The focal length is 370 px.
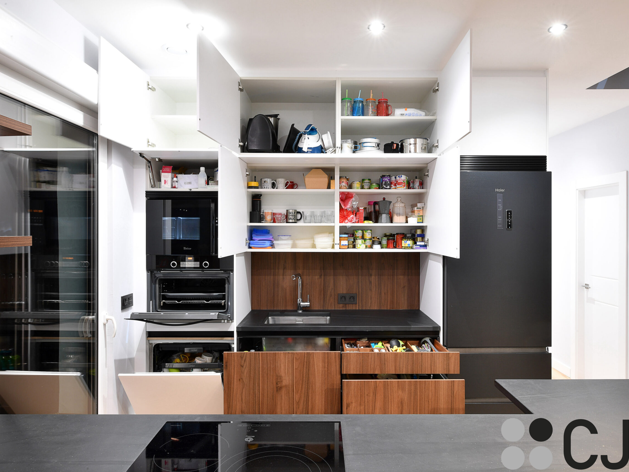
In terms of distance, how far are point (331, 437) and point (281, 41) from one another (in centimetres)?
200

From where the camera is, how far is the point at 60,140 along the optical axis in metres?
1.94

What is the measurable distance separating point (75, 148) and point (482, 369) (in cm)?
268

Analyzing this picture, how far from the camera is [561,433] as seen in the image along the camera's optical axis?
1043 millimetres

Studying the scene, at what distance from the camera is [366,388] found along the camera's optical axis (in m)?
1.97

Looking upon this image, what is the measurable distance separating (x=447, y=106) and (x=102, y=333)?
2413 mm

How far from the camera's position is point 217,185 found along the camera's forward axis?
8.14 feet

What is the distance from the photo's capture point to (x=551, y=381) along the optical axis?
1432mm

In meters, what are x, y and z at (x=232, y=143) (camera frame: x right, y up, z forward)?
(-0.50, 0.57, 2.29)

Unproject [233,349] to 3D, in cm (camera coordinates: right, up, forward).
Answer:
(-52, -73, 239)

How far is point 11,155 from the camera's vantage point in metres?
1.62

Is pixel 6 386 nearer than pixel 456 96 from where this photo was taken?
Yes

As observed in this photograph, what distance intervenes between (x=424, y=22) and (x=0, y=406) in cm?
262

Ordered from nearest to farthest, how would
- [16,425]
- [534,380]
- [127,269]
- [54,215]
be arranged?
[16,425] → [534,380] → [54,215] → [127,269]

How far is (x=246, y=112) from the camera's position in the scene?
271 cm

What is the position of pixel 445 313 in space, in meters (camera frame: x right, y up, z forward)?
(0.82, -0.49, 2.30)

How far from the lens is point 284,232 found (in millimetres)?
2894

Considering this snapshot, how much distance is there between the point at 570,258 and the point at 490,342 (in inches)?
82.6

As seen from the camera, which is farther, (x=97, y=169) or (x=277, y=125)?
(x=277, y=125)

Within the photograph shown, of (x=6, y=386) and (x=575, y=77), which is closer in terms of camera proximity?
(x=6, y=386)

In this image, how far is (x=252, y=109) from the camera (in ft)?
9.35

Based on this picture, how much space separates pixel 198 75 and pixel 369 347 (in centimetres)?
183

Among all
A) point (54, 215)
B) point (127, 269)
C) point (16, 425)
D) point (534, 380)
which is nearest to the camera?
point (16, 425)
